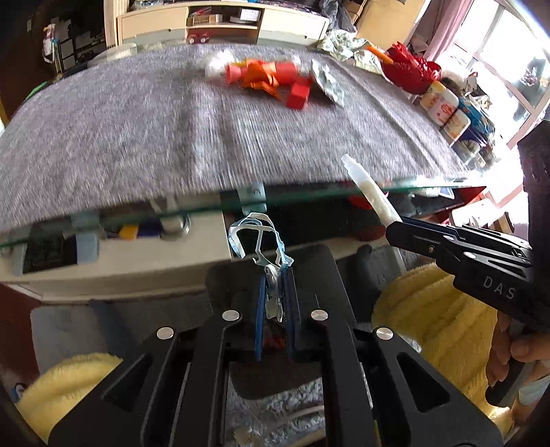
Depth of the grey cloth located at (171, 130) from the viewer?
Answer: It's roughly 0.162 m from the lens.
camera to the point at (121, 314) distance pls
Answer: 0.360 m or so.
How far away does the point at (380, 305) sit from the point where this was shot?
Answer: Its depth is about 0.404 m.
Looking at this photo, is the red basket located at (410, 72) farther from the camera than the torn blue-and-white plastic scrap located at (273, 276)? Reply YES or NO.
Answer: YES
